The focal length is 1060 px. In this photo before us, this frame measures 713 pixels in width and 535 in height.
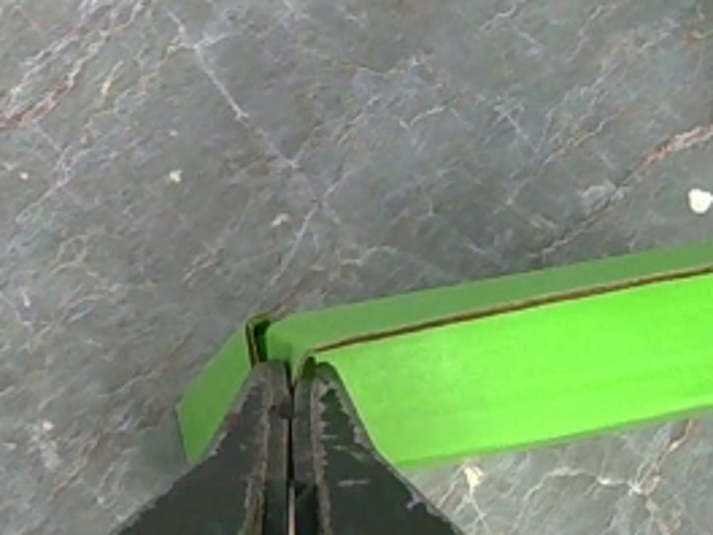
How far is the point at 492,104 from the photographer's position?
272 millimetres

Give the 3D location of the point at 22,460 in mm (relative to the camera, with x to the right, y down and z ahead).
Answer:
(-69, 40, 217)

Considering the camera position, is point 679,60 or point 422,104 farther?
point 679,60

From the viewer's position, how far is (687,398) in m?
0.171

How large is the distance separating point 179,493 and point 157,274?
0.140 metres

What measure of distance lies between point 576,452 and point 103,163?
0.421 ft

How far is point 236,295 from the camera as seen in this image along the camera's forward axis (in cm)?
23.9

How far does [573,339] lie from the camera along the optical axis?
0.526ft

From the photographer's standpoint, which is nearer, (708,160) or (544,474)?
(544,474)

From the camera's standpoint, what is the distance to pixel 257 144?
0.252m

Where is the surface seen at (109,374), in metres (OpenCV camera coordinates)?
(-0.053, 0.023, 0.227)

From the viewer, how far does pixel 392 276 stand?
251 millimetres

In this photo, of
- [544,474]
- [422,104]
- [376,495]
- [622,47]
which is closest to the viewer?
[376,495]

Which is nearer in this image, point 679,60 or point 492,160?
point 492,160

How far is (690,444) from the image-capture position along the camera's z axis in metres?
0.258

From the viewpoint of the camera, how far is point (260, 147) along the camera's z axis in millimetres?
252

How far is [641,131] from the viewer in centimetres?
28.1

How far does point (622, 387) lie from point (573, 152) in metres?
0.120

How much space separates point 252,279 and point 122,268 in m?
0.029

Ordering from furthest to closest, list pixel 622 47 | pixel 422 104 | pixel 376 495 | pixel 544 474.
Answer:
pixel 622 47
pixel 422 104
pixel 544 474
pixel 376 495

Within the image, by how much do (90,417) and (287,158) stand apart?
76 mm

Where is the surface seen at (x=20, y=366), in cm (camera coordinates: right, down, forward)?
(-7.2, 2.1, 22.3)

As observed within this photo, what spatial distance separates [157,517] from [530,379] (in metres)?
0.079
